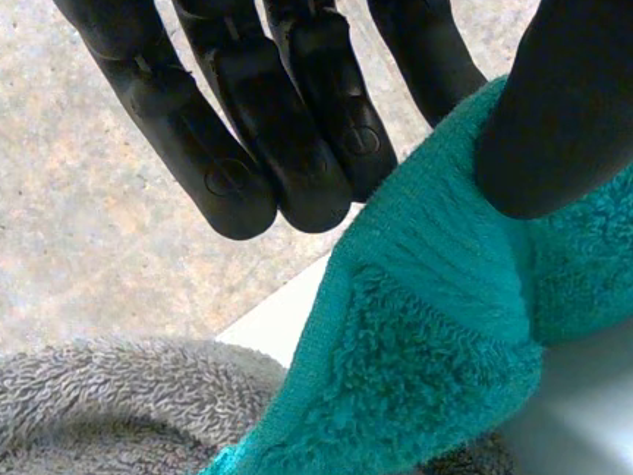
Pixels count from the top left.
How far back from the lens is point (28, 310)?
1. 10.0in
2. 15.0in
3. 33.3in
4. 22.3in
4
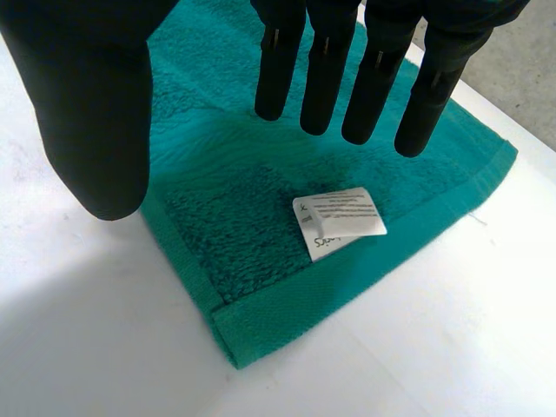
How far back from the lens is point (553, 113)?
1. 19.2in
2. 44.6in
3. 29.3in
1
